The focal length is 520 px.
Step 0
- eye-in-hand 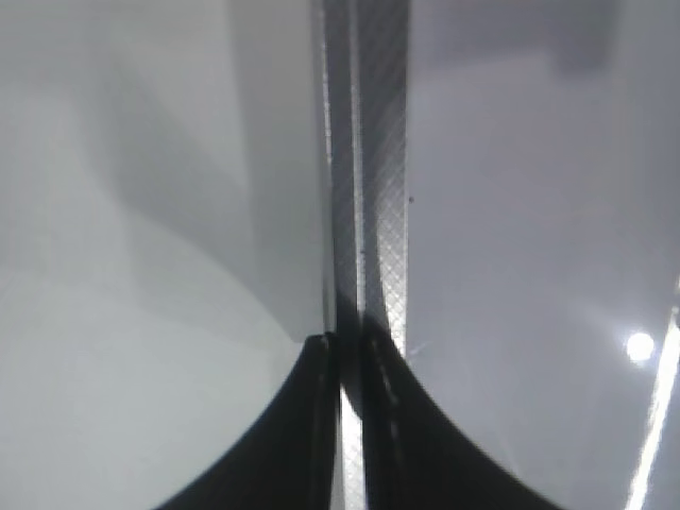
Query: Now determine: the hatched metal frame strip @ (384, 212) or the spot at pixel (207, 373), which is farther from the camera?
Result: The spot at pixel (207, 373) is more distant.
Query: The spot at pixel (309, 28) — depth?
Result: The depth is 11.2 cm.
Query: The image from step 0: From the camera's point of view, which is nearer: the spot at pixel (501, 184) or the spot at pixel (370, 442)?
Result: The spot at pixel (370, 442) is nearer.
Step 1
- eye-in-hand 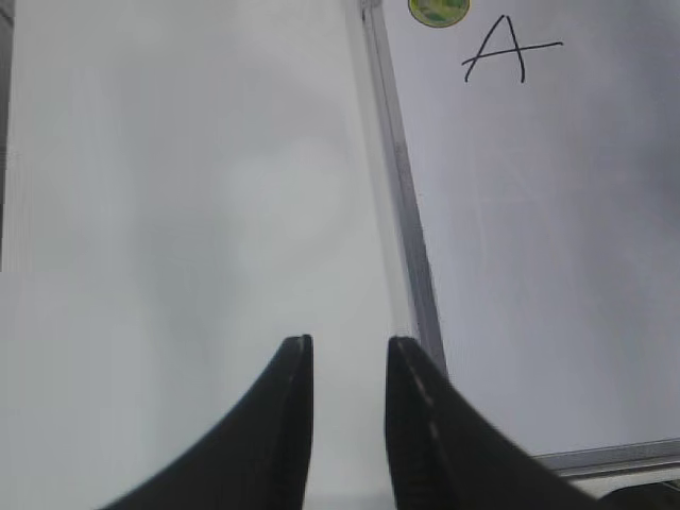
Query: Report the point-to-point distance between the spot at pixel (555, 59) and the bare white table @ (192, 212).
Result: Looks like 34.8 cm.
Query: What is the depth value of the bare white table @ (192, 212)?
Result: About 44.8 cm from the camera.
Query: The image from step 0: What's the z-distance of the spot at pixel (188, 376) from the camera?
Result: Depth: 14.6 cm.
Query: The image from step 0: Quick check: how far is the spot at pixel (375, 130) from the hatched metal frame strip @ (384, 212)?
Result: Estimated: 1.9 cm.
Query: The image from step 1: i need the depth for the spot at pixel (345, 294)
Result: Close to 42.3 cm.
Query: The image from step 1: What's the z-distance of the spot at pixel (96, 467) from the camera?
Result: Somewhere near 39.2 cm.
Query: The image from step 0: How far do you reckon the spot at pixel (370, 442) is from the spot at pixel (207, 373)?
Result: I get 6.8 cm.
